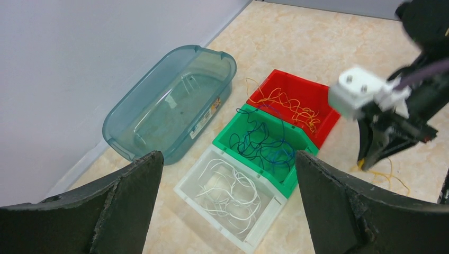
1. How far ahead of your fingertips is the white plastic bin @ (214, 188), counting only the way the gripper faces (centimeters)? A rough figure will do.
14 centimeters.
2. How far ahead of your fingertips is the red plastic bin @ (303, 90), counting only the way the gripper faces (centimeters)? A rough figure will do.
32 centimeters.
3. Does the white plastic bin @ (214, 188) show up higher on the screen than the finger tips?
No.
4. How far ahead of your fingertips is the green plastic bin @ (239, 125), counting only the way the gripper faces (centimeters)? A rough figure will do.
25 centimeters.
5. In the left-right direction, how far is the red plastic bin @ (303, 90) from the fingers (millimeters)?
172 millimeters right.
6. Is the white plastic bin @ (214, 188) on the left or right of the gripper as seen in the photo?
Left.
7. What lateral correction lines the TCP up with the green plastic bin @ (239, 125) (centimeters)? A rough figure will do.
2 centimeters right.
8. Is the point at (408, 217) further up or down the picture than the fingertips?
Down.
